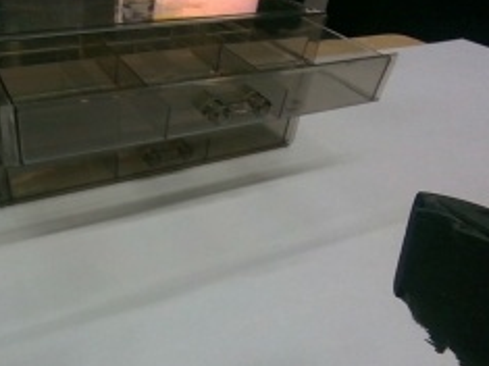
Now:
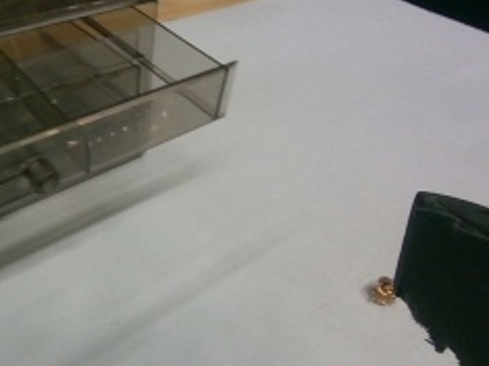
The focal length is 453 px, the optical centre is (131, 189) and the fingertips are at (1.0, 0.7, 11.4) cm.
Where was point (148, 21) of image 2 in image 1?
[315, 28]
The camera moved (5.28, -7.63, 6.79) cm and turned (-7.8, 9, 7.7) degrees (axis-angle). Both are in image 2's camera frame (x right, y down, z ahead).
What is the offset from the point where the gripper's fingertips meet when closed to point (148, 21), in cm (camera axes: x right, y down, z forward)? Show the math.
In image 1: (315, 28)
Lens distortion: small
Without the rotation = (315, 28) rotated by (7.8, -9, -7.7) degrees = (218, -55)
Disparity in y = -55 − 21 = -76 px
Pixels from centre = -55 − 189 = -244 px
Depth = (focal length × move down − pixels from centre × move ahead) / disparity = (453 × (-7.63) − (-244) × 6.79) / (-76) = (-3456.39 − (-1656.76)) / (-76) = -1799.63 / (-76) = 23.7 cm
Right of the camera = (x − centre x) × depth / focal length = (148 − 131) × 23.7 / 453 = 0.9 cm
Down from the camera = (y − centre y) × depth / focal length = (21 − 189) × 23.7 / 453 = -8.8 cm
From the fingertips = (right, down, depth) − fingertips = (0.9, -8.8, 23.7) − (1.0, 0.7, 11.4) = (-0.1, -9.5, 12.3) cm
Between the fingers? no
